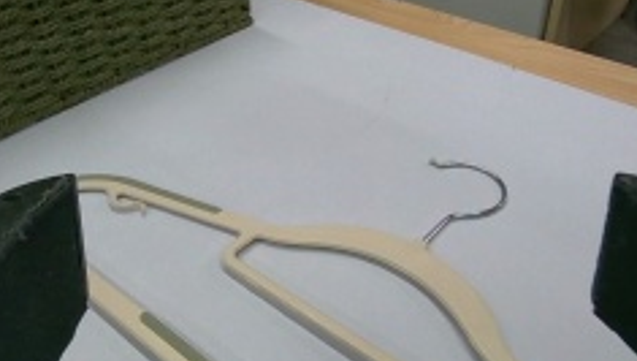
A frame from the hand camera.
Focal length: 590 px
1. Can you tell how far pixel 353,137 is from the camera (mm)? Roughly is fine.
391 millimeters
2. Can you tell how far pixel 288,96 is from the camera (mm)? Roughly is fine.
432 millimeters
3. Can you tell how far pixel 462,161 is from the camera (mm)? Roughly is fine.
366 millimeters
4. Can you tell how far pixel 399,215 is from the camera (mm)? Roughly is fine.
329 millimeters
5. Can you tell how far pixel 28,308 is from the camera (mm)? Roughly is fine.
75 millimeters
